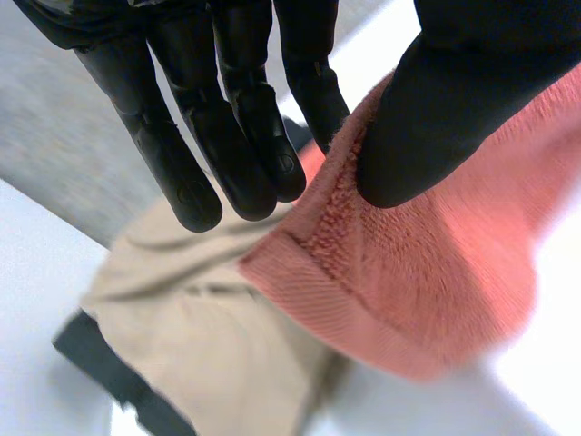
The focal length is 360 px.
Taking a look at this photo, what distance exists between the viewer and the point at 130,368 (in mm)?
332

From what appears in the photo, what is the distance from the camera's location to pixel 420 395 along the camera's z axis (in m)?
0.224

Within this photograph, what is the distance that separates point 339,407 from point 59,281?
0.546m

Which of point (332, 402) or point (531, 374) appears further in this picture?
point (332, 402)

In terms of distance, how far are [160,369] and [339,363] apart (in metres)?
0.159

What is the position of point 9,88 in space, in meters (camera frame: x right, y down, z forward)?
(-0.449, -0.211, 0.563)

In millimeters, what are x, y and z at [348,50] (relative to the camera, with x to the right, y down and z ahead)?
(110, -332, 690)

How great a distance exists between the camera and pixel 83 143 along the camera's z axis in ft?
2.075

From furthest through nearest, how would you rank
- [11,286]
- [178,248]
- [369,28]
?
[369,28], [11,286], [178,248]

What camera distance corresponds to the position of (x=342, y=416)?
239 mm

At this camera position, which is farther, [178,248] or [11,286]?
[11,286]

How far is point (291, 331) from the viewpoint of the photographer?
273mm

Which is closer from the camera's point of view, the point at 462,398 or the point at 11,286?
the point at 462,398

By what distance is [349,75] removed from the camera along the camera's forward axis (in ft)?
1.968

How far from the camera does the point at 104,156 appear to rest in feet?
2.147

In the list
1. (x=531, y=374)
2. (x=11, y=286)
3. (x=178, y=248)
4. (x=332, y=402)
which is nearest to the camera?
(x=531, y=374)

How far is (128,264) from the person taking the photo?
1.334ft

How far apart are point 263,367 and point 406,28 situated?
0.574 meters

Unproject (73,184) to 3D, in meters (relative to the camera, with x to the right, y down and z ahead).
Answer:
(-0.403, -0.067, 0.656)

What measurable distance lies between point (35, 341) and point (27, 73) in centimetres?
41.6

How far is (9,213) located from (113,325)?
383mm

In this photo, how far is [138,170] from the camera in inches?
27.02
